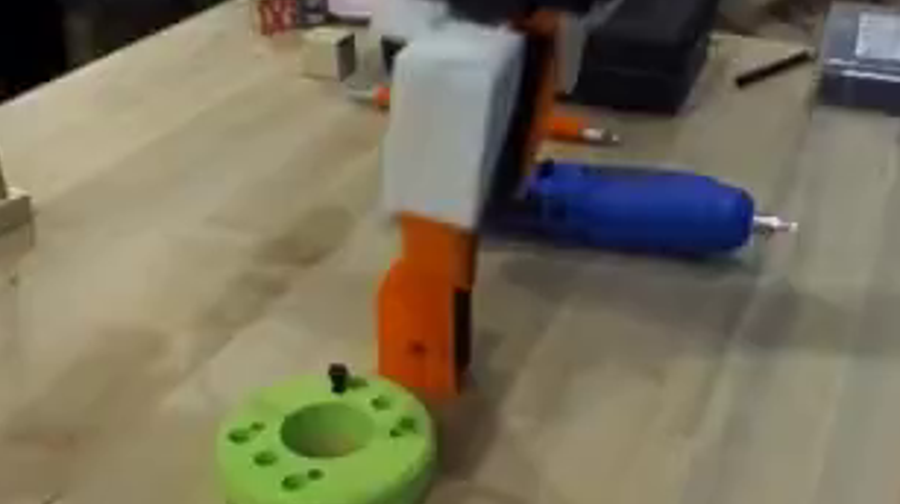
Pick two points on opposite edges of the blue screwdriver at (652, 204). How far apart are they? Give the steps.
Physical span ~ 4.4 cm
Edge pixels: (648, 254), (655, 172)
Apparent span = sqrt((655 - 648)**2 + (254 - 172)**2) = 82 px
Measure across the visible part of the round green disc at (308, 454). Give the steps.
Physical span ~ 8.4 cm
Edge pixels: (218, 454), (432, 454)
Apparent span = 432 - 218 = 214 px
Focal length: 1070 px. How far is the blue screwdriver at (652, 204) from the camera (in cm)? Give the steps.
Depth = focal length * physical span / apparent span = 1070 * 4.4 / 82 = 57.4 cm
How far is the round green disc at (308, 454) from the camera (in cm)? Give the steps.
Depth = focal length * physical span / apparent span = 1070 * 8.4 / 214 = 42.0 cm
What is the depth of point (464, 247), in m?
0.448
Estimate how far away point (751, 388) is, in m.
0.506
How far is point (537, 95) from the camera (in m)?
0.409
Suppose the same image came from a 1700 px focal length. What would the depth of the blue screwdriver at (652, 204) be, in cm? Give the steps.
Depth = focal length * physical span / apparent span = 1700 * 4.4 / 82 = 91.2 cm
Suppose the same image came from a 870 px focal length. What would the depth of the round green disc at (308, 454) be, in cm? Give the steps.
Depth = focal length * physical span / apparent span = 870 * 8.4 / 214 = 34.1 cm
